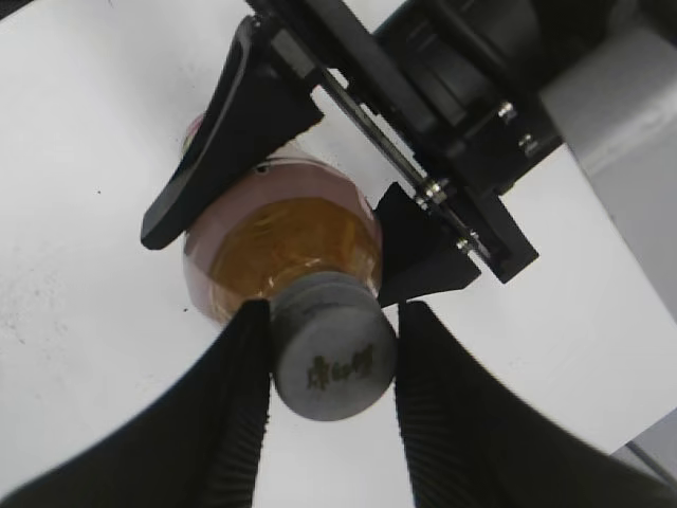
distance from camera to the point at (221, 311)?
approx. 14.2 cm
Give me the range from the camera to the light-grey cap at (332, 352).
approx. 10.9 cm
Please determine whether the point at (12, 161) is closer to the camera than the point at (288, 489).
yes
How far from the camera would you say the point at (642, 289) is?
approx. 43.5 cm
